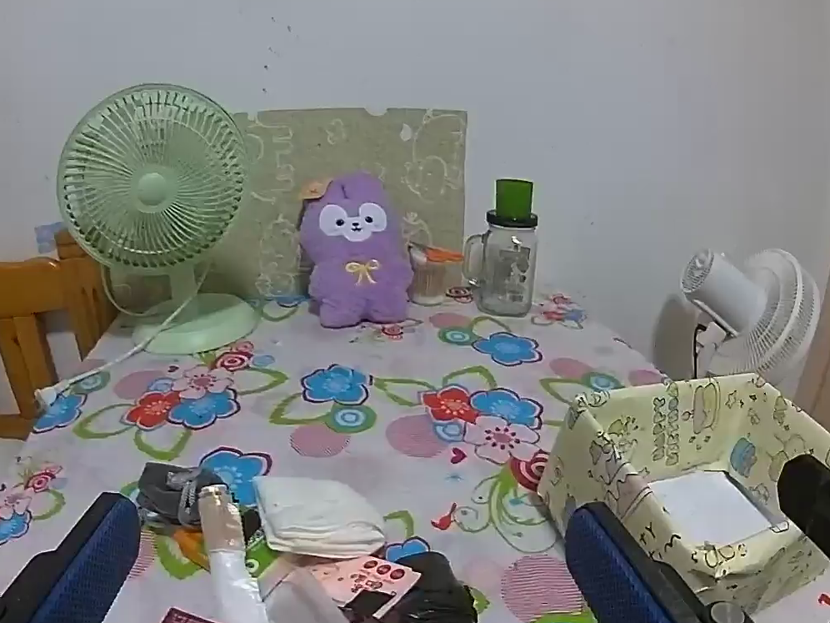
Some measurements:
Question: Which way do you tap the green lid, left or right in this view, to close the gap between it and the green desk fan?
Answer: Left.

Question: Would a left-to-right scan of this photo reach the green desk fan before the green lid?
Answer: Yes.

